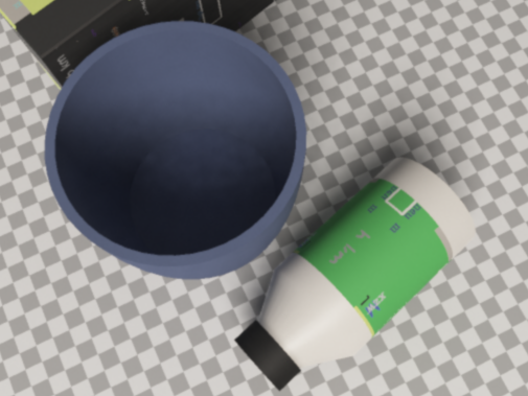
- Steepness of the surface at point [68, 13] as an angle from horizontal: 0 deg
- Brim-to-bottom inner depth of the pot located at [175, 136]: 0.083 m
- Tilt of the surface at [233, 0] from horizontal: 90 deg
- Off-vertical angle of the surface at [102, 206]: 8 deg
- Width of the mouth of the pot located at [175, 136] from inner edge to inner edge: 0.093 m
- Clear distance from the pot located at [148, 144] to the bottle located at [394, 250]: 0.009 m
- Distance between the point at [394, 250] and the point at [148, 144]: 0.139 m
